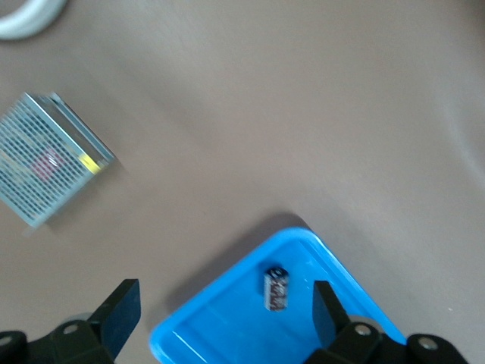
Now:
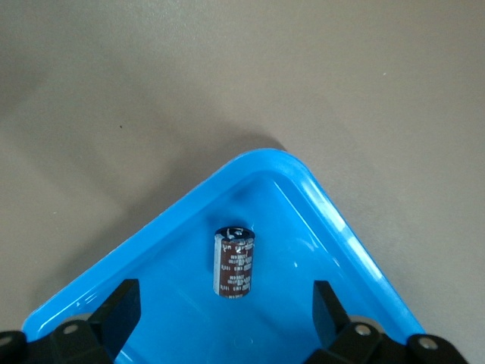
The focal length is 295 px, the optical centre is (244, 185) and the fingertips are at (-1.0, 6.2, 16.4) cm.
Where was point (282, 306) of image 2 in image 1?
[306, 315]
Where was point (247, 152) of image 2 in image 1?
[283, 229]
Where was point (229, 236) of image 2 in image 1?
[274, 275]
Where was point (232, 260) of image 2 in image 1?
[276, 289]
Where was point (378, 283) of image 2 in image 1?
[360, 294]
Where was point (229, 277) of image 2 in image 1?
[274, 299]
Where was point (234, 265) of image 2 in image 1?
[278, 292]
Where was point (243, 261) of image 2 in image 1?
[283, 290]
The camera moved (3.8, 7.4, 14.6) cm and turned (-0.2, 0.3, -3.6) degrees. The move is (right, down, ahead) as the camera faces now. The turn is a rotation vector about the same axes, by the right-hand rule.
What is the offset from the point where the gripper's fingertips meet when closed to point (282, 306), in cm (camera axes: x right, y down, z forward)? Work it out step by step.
Match in image 1: (306, 315)
Lens distortion: small
Corrected for the turn = (306, 315) rotated by (0.2, -0.3, 3.6) degrees = (296, 317)
Parallax in x = 296 - 282 = 14 px
Pixels from centre = 296 - 244 = 52 px
Depth = (focal length * move right - pixels from centre * move ahead) / parallax = (295 * 3.8 - 52 * 14.6) / 14 = (1121 - 759.2) / 14 = 361.8 / 14 = 25.8 cm
Right of the camera = (x - centre x) * depth / focal length = (282 - 244) * 25.8 / 295 = 3.3 cm
Down from the camera = (y - centre y) * depth / focal length = (306 - 185) * 25.8 / 295 = 10.6 cm
From the fingertips = (right, down, depth) - fingertips = (3.3, 10.6, 25.8) - (-1.0, 6.2, 16.4) = (4.3, 4.4, 9.4) cm
Would closing now pinch that exact spot? no
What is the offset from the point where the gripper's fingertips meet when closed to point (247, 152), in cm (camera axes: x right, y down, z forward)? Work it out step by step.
Match in image 1: (283, 229)
Lens distortion: small
Corrected for the turn = (283, 229) rotated by (0.2, -0.3, 3.6) degrees = (279, 230)
Parallax in y = 230 - 152 = 78 px
Pixels from centre = 230 - 185 = 45 px
Depth = (focal length * move down - pixels from centre * move ahead) / parallax = (295 * 7.4 - 45 * 14.6) / 78 = (2183 - 657) / 78 = 1526 / 78 = 19.6 cm
Right of the camera = (x - centre x) * depth / focal length = (247 - 244) * 19.6 / 295 = 0.2 cm
Down from the camera = (y - centre y) * depth / focal length = (152 - 185) * 19.6 / 295 = -2.2 cm
From the fingertips = (right, down, depth) - fingertips = (0.2, -2.2, 19.6) - (-1.0, 6.2, 16.4) = (1.2, -8.4, 3.2) cm
Would closing now pinch that exact spot? no
